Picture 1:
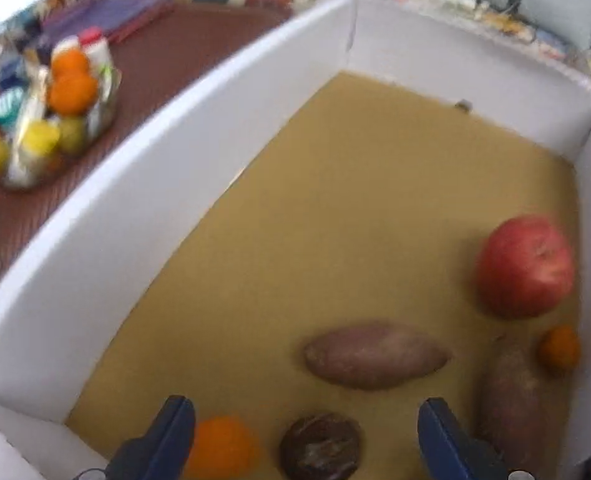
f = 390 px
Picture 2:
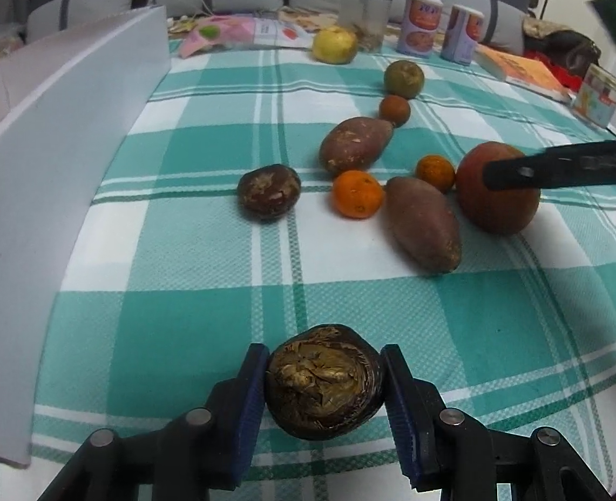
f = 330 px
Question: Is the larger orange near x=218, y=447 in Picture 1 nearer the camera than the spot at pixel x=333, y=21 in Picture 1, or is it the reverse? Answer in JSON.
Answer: {"answer": "larger orange near x=218, y=447 in Picture 1"}

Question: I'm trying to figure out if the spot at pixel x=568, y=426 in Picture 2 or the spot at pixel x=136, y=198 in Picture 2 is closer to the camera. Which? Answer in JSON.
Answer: {"answer": "spot at pixel x=568, y=426 in Picture 2"}

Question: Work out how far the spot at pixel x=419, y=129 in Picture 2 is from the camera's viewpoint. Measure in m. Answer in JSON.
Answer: {"answer_m": 0.305}

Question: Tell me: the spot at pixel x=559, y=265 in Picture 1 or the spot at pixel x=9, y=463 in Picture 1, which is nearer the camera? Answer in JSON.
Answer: {"answer": "spot at pixel x=9, y=463 in Picture 1"}

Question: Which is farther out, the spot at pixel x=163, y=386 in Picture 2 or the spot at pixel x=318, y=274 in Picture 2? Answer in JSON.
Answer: {"answer": "spot at pixel x=318, y=274 in Picture 2"}

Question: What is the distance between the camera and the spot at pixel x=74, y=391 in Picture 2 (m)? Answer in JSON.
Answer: {"answer_m": 0.127}

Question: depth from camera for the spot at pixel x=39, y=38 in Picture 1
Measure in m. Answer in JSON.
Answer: {"answer_m": 0.519}

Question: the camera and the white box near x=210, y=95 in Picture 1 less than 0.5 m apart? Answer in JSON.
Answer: {"answer": true}

